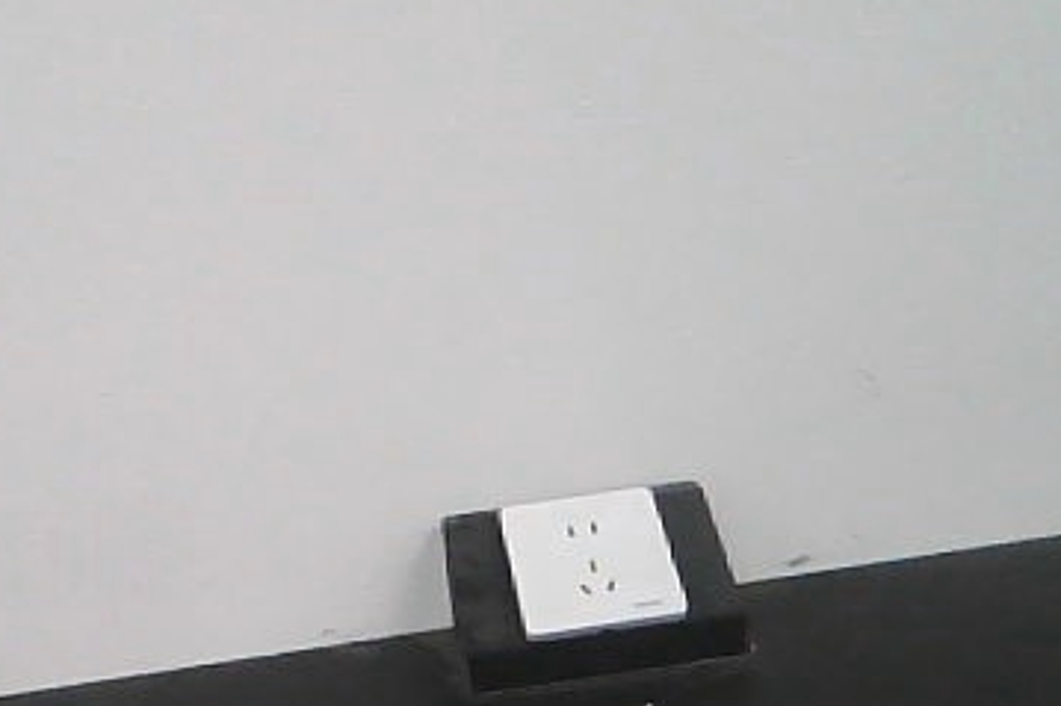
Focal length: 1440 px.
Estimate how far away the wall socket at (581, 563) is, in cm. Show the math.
Actual size ≈ 8.5 cm
Edges: (511, 575), (669, 550)
Size in pixels = √((669 − 511)² + (575 − 550)²) = 160 px
Distance = focal length × actual size ÷ size in pixels = 1440 × 8.5 ÷ 160 = 76.5 cm
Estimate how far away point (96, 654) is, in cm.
81.5
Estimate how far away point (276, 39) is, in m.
0.703
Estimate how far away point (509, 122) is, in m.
0.729
